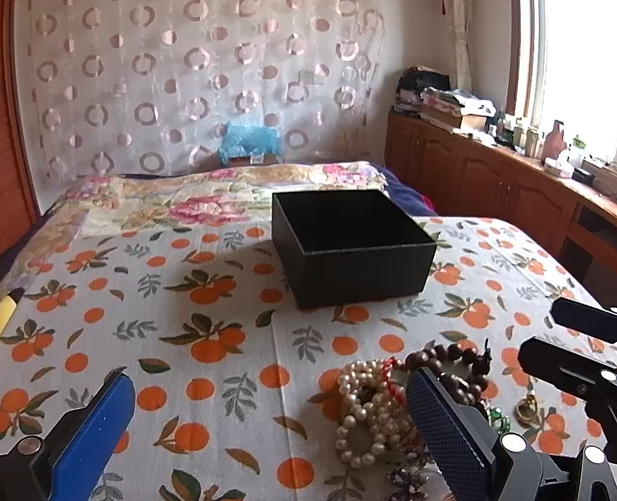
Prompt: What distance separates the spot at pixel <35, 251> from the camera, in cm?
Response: 71.2 cm

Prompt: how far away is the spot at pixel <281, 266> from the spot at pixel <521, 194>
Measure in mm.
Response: 1404 mm

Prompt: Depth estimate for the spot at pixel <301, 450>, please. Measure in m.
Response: 0.176 m

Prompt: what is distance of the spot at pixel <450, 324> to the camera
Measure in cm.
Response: 28.2 cm

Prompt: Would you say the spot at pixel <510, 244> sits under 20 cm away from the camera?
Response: No

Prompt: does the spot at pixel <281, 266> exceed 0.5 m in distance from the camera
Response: No

